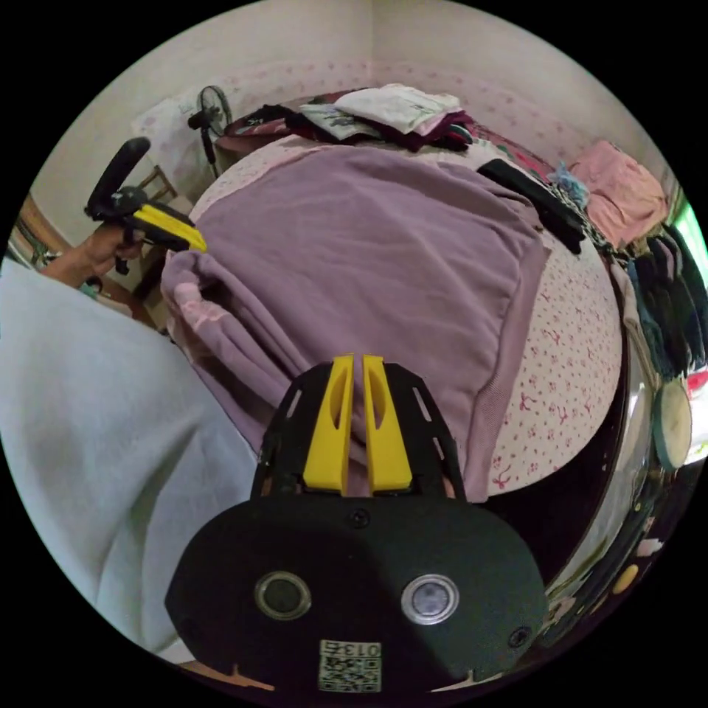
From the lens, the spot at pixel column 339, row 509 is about 4.7 centimeters away.
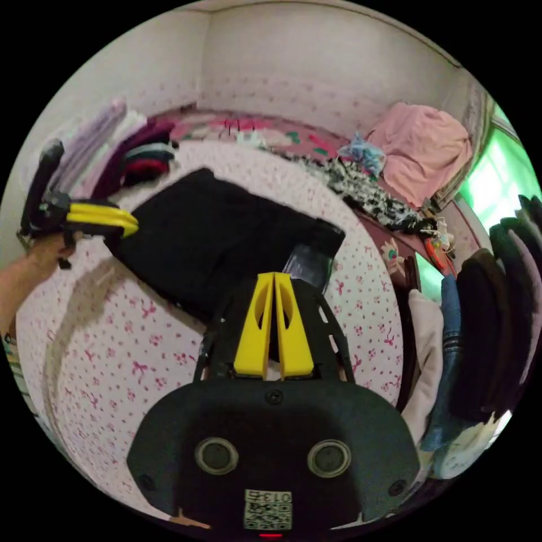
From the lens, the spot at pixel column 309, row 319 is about 8.0 centimeters away.
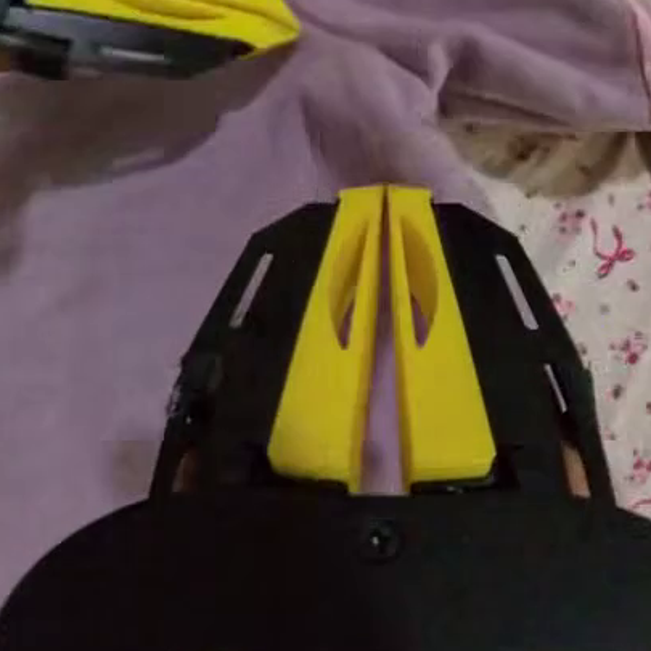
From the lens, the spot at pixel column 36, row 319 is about 20.5 centimeters away.
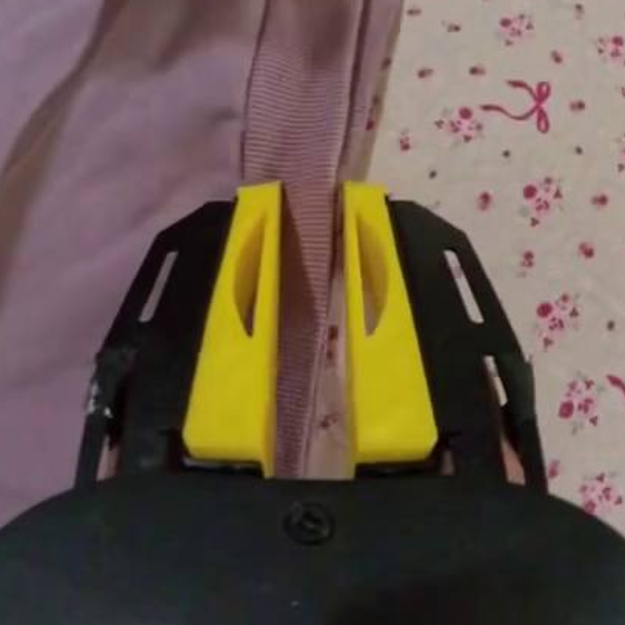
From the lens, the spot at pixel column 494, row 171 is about 14.9 centimeters away.
